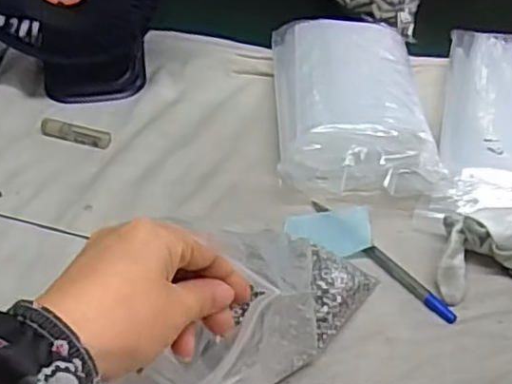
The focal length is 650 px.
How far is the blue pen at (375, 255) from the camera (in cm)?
46.3
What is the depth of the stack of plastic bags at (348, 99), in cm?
53.8
